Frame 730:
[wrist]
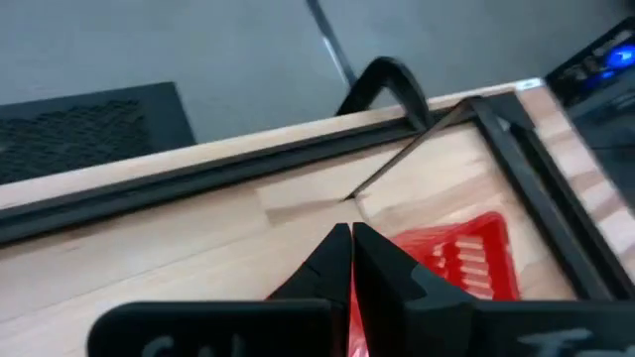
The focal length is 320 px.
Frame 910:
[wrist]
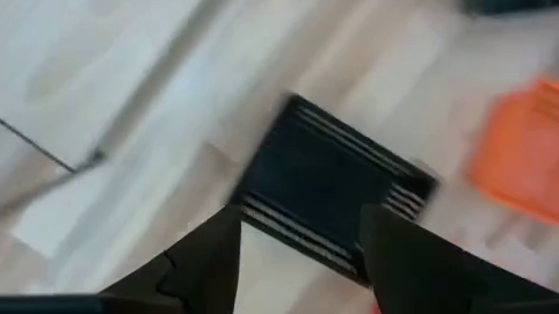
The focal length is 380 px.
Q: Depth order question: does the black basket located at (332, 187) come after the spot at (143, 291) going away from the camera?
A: yes
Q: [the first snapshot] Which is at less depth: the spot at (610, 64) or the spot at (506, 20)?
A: The spot at (610, 64) sits closer.
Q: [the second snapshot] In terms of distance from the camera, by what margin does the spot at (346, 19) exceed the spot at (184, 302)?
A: Around 29.5 cm deeper.
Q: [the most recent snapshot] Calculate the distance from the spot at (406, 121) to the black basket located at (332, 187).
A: My estimate is 10.4 cm.
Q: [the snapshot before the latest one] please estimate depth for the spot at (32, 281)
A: Maybe 20.1 cm.
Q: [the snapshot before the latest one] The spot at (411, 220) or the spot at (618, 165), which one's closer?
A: the spot at (411, 220)
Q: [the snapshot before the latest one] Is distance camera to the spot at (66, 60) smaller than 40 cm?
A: no
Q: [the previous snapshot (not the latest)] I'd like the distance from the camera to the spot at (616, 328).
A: The depth is 3.6 cm.
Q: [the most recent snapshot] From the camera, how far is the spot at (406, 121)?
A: Approximately 37.0 cm.
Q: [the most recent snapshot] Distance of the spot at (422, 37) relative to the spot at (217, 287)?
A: ~35.1 cm
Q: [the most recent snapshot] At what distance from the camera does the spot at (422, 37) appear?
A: About 36.2 cm from the camera.
